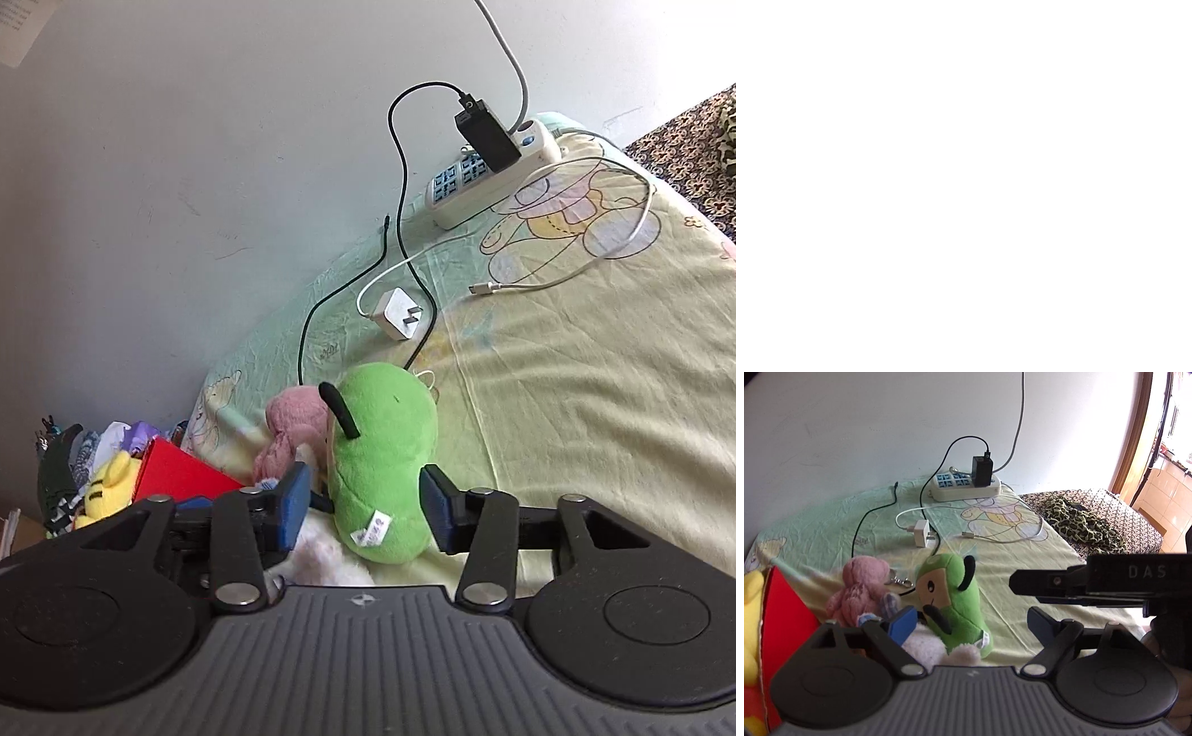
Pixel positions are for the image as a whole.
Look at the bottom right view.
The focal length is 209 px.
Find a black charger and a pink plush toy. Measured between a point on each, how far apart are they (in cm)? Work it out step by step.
Black charger: pixel (981, 470), depth ≈ 41.8 cm
Pink plush toy: pixel (861, 590), depth ≈ 22.8 cm
Offset in the image plane ≈ 27.5 cm
Depth offset = 41.8 - 22.8 = 19.0 cm
Distance = √(offset in the image plane² + depth offset²) = √(27.5² + 19.0²) = 33.4 cm
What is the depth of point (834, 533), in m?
0.367
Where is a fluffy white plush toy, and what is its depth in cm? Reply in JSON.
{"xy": [926, 649], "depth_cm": 16.0}
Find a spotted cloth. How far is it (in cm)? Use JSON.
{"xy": [1082, 522], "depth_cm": 59.5}
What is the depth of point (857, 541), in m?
0.353
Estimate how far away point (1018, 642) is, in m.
0.243
